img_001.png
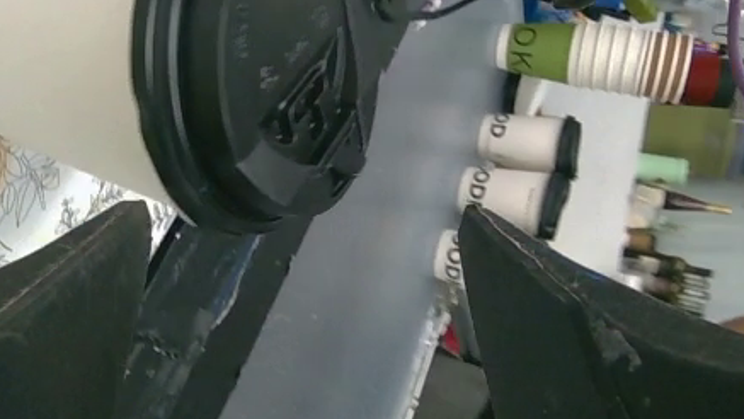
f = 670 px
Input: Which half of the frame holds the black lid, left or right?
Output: Left
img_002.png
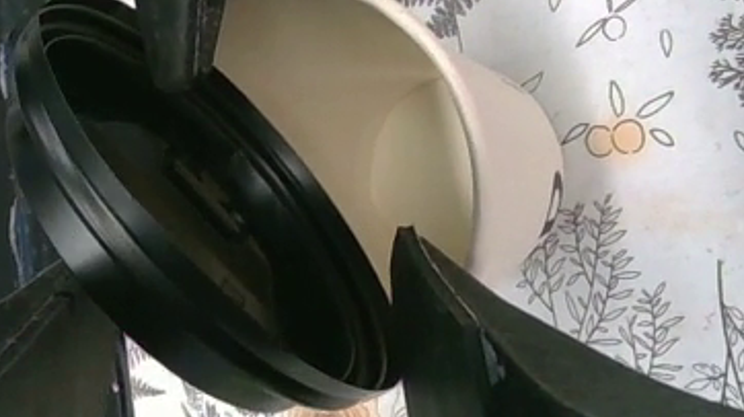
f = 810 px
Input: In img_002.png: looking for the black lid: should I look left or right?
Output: Left
